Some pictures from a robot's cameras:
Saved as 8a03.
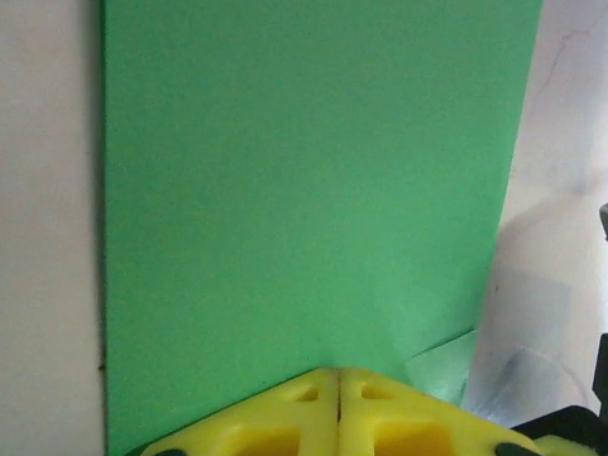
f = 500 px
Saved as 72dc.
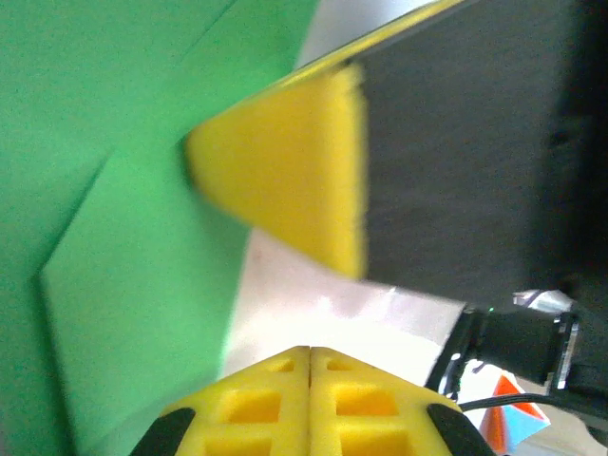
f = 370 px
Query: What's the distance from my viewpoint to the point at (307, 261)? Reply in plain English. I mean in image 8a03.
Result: The distance from the camera to the point at (307, 261) is 0.080 m.
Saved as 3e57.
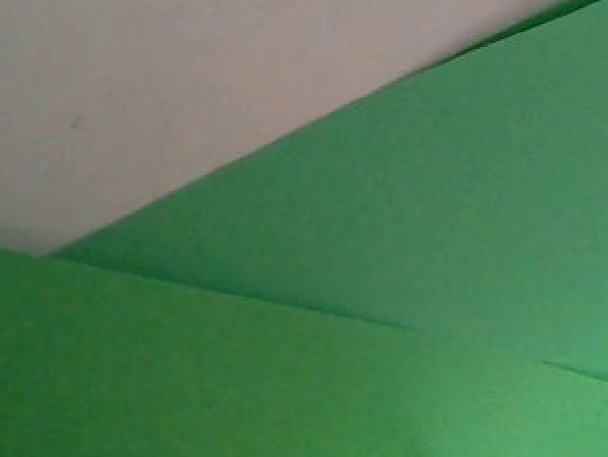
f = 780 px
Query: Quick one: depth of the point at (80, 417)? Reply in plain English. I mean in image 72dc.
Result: From the lens, the point at (80, 417) is about 0.071 m away.
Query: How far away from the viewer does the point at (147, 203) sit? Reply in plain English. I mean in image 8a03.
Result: From the lens, the point at (147, 203) is about 0.059 m away.
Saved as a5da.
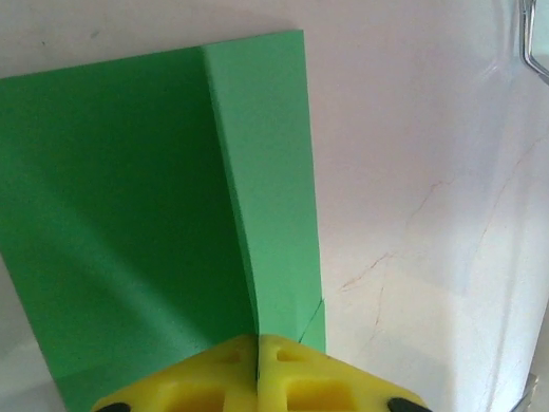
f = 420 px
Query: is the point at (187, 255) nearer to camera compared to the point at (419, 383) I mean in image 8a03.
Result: Yes.
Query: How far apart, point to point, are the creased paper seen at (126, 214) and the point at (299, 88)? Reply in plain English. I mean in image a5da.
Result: The 3D distance between the creased paper seen at (126, 214) and the point at (299, 88) comes to 0.069 m.
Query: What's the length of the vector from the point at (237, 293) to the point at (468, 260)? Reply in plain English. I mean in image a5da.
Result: Going straight from the point at (237, 293) to the point at (468, 260) covers 0.215 m.
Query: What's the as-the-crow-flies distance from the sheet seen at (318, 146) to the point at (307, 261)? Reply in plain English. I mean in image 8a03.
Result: In the real scene, the sheet seen at (318, 146) and the point at (307, 261) are separated by 0.019 m, point to point.
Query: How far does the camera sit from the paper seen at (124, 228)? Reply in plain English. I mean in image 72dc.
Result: The paper seen at (124, 228) is at a depth of 0.070 m.
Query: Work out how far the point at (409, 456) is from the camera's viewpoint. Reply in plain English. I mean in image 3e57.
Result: As far as I can tell, the point at (409, 456) is 0.088 m from the camera.
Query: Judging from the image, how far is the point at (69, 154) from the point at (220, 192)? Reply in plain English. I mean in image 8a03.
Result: In the real scene, the point at (69, 154) and the point at (220, 192) are separated by 0.018 m, point to point.
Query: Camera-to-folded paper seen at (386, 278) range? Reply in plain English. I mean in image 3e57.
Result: The folded paper seen at (386, 278) has a depth from the camera of 0.079 m.
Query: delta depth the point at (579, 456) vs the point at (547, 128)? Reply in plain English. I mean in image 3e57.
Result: The distance from the camera to the point at (579, 456) minus the distance to the point at (547, 128) comes out to 0.022 m.
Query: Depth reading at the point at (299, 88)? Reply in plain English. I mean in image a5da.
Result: Seen from the camera, the point at (299, 88) lies at a depth of 0.134 m.
